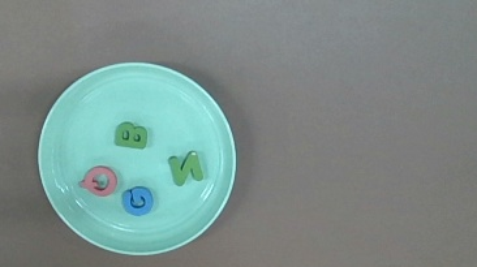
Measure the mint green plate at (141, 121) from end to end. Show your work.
Physical size ≈ 19.8 cm
Edges: (38, 158), (235, 158)
Size in pixels = 235 − 38 = 197 px
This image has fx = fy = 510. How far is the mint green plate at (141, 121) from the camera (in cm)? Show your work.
Depth = focal length × physical size ÷ size in pixels = 510 × 19.8 ÷ 197 = 51.3 cm
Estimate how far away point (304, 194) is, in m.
0.536
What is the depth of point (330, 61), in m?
0.497
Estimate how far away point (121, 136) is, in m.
0.517
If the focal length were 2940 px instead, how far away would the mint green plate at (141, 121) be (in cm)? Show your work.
Depth = focal length × physical size ÷ size in pixels = 2940 × 19.8 ÷ 197 = 295.5 cm
